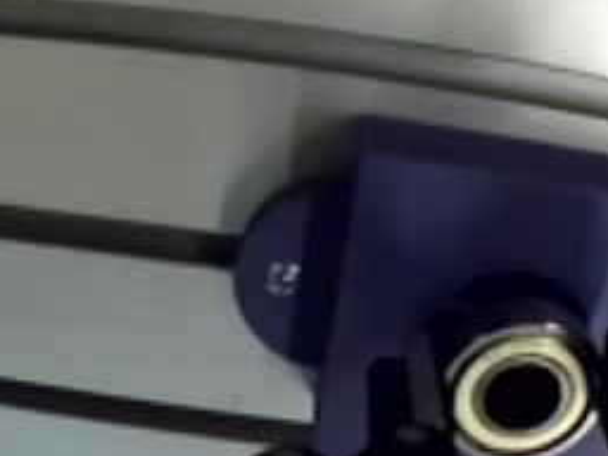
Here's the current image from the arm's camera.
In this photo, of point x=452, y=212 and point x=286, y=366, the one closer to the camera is point x=452, y=212.
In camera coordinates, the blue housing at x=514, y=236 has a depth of 179 millimeters.
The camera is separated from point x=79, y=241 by 214 millimeters.
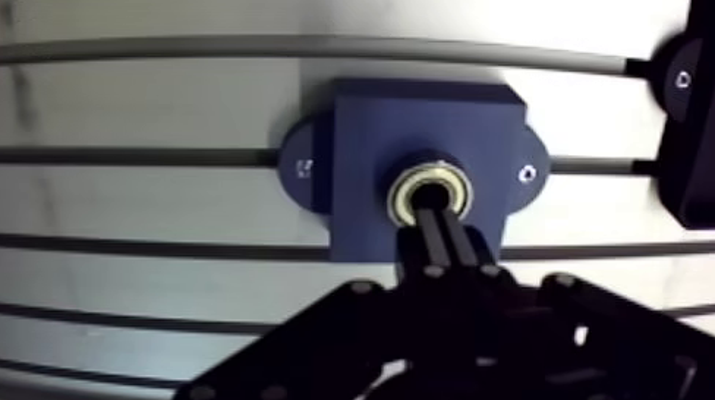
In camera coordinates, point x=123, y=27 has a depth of 208 millimeters.
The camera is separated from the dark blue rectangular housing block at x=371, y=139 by 214 millimeters.
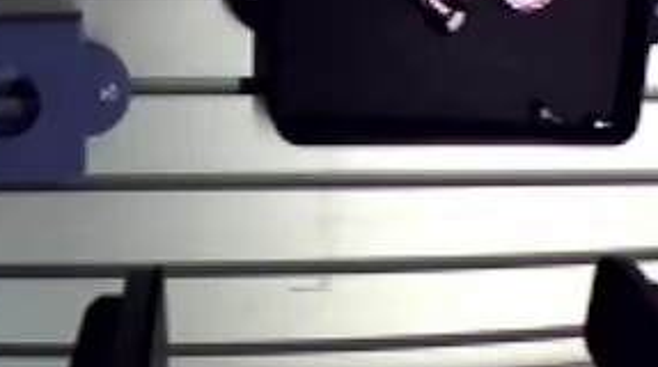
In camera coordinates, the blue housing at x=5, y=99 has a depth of 404 millimeters.
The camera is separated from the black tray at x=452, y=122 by 456 millimeters.
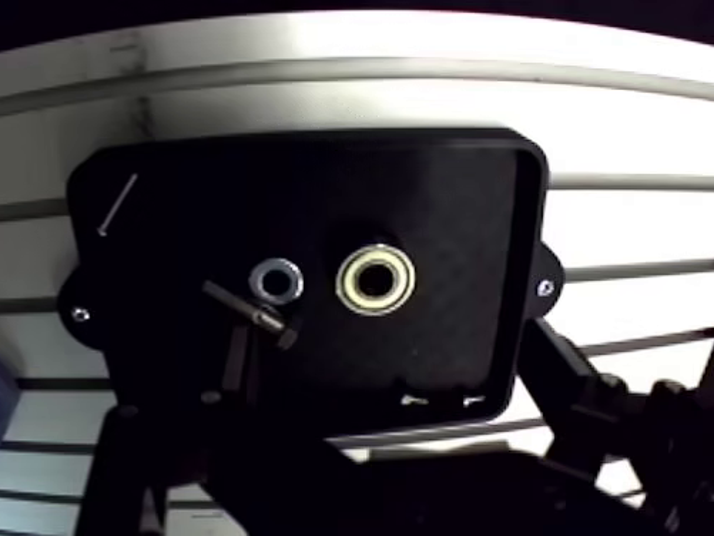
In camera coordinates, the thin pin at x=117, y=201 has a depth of 212 millimeters.
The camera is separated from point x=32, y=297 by 241 millimeters.
